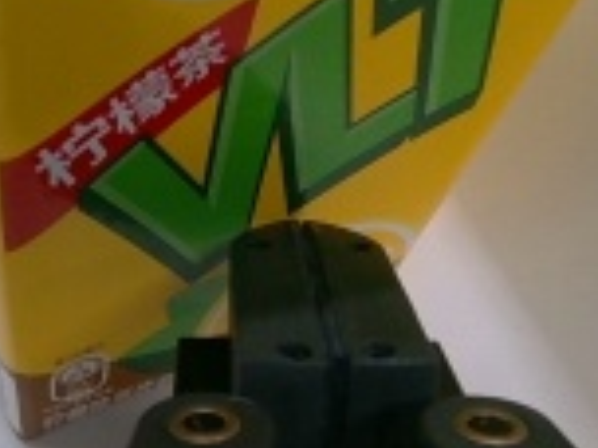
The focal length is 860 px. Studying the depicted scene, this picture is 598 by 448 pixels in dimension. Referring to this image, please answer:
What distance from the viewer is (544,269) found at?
0.474 feet

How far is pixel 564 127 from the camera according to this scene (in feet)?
0.441

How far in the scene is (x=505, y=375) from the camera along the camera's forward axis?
14.5 centimetres

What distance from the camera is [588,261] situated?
0.136 m

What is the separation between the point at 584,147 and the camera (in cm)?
13.2

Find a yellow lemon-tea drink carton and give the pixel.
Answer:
(194,60)

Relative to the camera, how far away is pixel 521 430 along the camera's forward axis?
70mm

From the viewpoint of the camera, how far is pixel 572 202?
136mm
